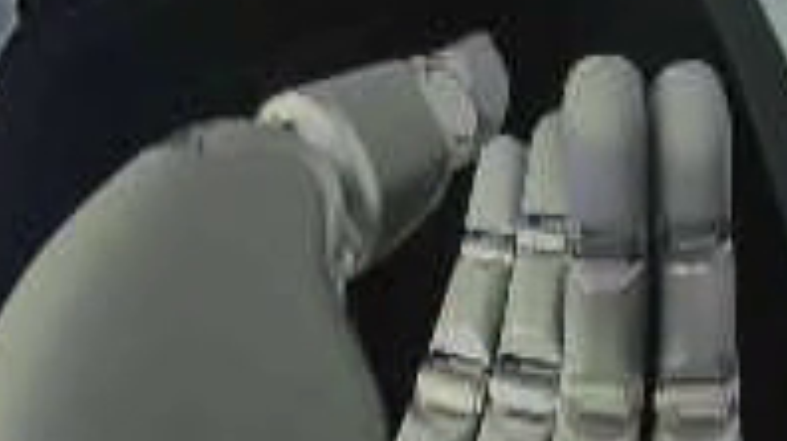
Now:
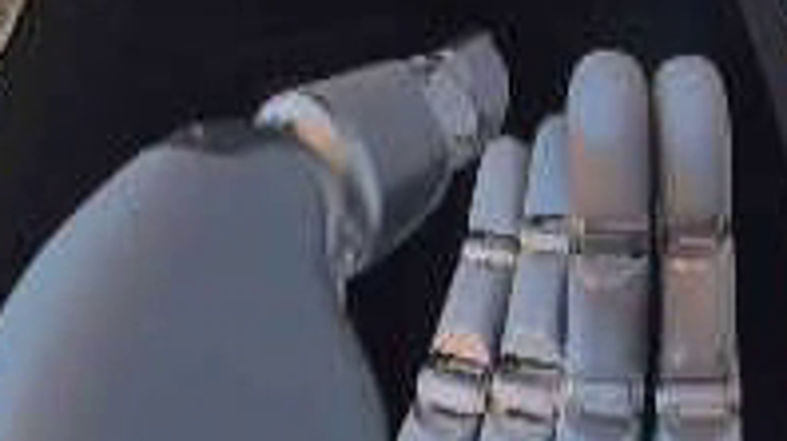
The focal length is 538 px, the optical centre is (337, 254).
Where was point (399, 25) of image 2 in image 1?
[366, 35]
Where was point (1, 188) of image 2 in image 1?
out of view
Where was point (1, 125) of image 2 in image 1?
out of view
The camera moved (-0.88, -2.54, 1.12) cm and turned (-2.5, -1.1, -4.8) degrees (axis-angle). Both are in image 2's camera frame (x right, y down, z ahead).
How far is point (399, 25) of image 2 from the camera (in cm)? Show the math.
Match in image 1: (366, 35)
Lens distortion: too large to triangulate
Estimated depth ≈ 83.7 cm
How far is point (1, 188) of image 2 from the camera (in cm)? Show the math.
Match in image 1: out of view, so can't triangulate
Estimated depth ≈ 106.0 cm
